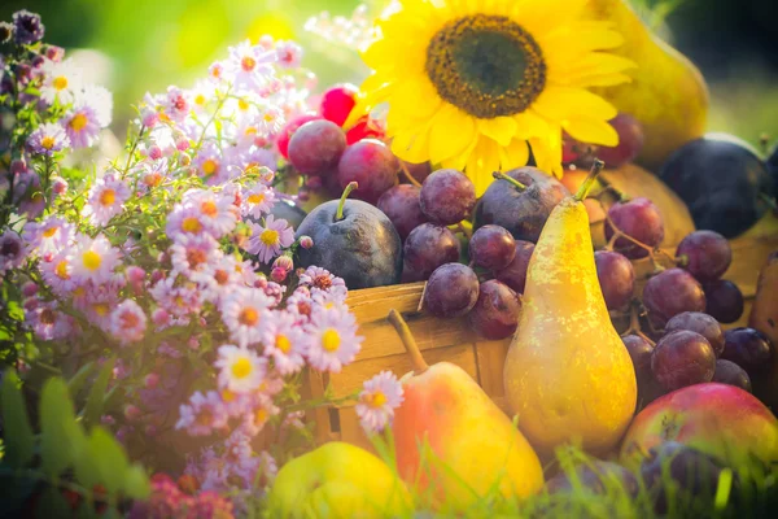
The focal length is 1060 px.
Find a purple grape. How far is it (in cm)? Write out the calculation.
Pixel: (672, 295)
Opposite edges: (643, 304), (702, 287)
Span in the image = sqrt((702 - 643)**2 + (304 - 287)**2) = 61 px
Real span ~ 3.3 cm
Depth = focal length * real span / span in the image = 1060 * 3.3 / 61 = 57.3 cm
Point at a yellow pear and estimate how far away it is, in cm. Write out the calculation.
Pixel: (569, 343)
Opposite edges: (572, 441), (598, 161)
Span in the image = sqrt((598 - 572)**2 + (441 - 161)**2) = 281 px
Real span ~ 13.2 cm
Depth = focal length * real span / span in the image = 1060 * 13.2 / 281 = 49.8 cm
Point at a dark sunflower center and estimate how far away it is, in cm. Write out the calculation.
Pixel: (486, 65)
Opposite edges: (427, 48), (545, 83)
Span in the image = sqrt((545 - 427)**2 + (83 - 48)**2) = 123 px
Real span ~ 7.3 cm
Depth = focal length * real span / span in the image = 1060 * 7.3 / 123 = 62.9 cm
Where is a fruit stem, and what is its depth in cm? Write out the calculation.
Pixel: (407, 341)
Opposite edges: (392, 309), (423, 371)
Span in the image = sqrt((423 - 392)**2 + (371 - 309)**2) = 69 px
Real span ~ 3.3 cm
Depth = focal length * real span / span in the image = 1060 * 3.3 / 69 = 50.7 cm
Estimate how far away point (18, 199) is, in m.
0.478
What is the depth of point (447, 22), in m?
0.624
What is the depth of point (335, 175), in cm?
60.4
